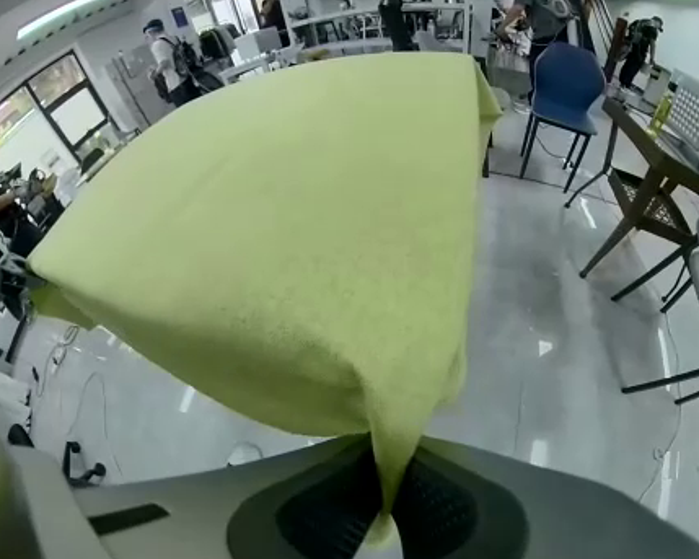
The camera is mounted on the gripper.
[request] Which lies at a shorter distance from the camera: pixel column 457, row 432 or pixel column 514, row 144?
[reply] Pixel column 457, row 432.
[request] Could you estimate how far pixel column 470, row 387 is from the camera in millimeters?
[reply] 1035 mm.
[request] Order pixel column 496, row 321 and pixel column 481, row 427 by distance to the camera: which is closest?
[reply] Pixel column 481, row 427.
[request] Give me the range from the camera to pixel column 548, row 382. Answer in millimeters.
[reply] 945 mm.
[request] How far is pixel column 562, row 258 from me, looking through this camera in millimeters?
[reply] 1326 mm.
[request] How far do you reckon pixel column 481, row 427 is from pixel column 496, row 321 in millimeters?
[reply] 565 mm.
